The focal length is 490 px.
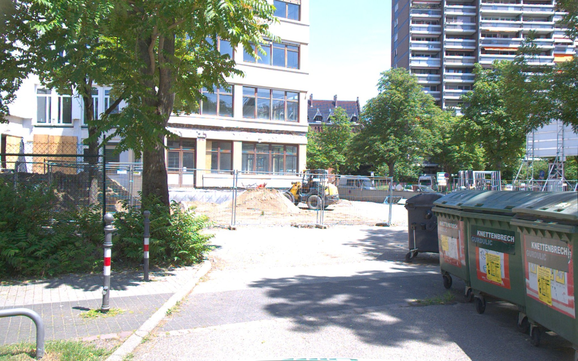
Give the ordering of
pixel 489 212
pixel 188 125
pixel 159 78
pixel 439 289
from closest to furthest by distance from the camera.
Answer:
pixel 489 212 → pixel 439 289 → pixel 159 78 → pixel 188 125

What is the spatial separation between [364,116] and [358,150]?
11.0 ft

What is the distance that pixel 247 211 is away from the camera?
26851mm

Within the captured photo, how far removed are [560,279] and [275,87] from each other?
1423 inches

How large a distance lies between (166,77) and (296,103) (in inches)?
1235

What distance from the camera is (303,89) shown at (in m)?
40.5

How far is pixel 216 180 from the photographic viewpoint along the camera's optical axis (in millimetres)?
36907

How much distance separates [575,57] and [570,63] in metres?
0.22

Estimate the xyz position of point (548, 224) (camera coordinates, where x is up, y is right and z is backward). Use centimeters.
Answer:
(-40, 227, -433)

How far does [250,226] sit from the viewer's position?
18.0 meters

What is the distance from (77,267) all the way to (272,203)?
20.3 metres

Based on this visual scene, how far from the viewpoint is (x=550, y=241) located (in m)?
4.42

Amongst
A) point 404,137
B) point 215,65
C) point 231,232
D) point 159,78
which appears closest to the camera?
point 215,65

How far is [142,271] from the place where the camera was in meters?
8.13

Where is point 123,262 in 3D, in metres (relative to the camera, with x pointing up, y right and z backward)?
(-1.41, -2.95, -8.43)

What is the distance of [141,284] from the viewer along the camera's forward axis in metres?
7.27

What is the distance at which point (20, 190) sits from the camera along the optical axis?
8353 millimetres

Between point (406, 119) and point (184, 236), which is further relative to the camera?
point (406, 119)

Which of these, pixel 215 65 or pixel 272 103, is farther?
pixel 272 103

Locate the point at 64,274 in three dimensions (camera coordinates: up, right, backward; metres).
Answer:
(-1.46, -3.63, -7.71)

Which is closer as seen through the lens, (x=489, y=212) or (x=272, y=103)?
(x=489, y=212)

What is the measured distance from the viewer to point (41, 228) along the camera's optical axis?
783 cm

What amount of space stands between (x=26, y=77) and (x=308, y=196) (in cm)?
2330
